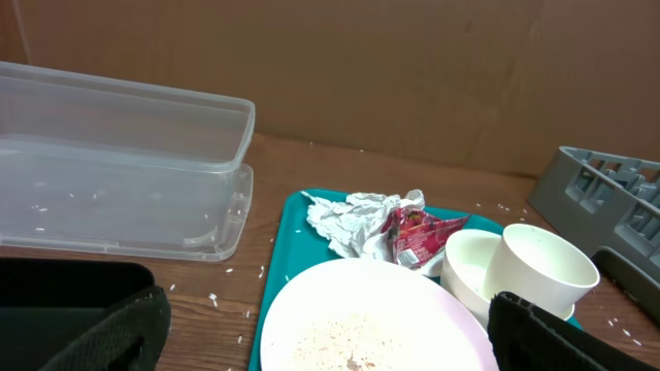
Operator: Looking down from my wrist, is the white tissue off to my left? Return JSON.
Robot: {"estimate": false}
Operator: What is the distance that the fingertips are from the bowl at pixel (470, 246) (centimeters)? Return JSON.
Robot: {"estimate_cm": 29.9}
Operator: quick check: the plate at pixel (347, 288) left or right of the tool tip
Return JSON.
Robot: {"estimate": "right"}
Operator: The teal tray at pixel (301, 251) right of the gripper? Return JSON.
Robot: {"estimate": false}
